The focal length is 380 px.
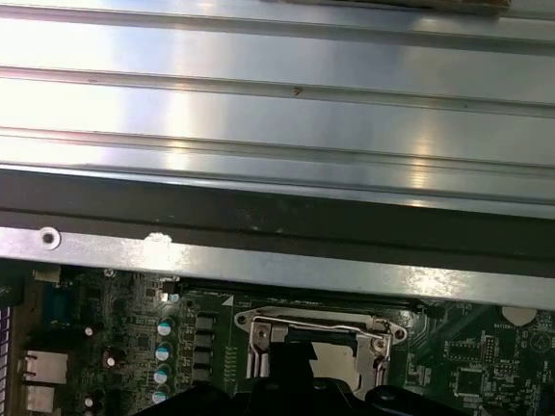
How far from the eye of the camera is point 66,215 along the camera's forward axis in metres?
0.08

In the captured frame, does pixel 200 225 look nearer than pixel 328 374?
Yes

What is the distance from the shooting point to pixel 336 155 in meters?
0.26

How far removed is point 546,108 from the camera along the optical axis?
0.865 feet

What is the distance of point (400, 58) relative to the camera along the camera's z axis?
0.26m

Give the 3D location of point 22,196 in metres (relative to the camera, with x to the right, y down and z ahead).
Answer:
(-0.053, -0.002, 0.077)

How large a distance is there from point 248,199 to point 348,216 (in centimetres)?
2.0

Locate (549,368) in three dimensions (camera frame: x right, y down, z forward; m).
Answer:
(0.166, 0.098, 0.234)

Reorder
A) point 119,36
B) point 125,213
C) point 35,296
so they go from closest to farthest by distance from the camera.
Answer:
point 125,213
point 35,296
point 119,36

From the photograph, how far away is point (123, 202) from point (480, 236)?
0.07 m

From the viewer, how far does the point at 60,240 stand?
78 mm

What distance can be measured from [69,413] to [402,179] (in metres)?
0.26

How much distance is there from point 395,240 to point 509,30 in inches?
10.08

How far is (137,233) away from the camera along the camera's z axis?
78 mm

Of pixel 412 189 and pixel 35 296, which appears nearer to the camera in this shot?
pixel 35 296

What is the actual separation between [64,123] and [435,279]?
0.26 metres

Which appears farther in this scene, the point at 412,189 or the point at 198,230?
the point at 412,189

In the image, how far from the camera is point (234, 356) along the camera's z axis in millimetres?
231

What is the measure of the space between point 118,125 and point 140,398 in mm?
178

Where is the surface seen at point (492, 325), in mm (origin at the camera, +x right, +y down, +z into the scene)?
(131, 71, 233)

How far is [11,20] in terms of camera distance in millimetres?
248

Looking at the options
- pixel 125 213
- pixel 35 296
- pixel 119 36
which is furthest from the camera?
pixel 119 36

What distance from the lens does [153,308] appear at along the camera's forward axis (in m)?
0.23
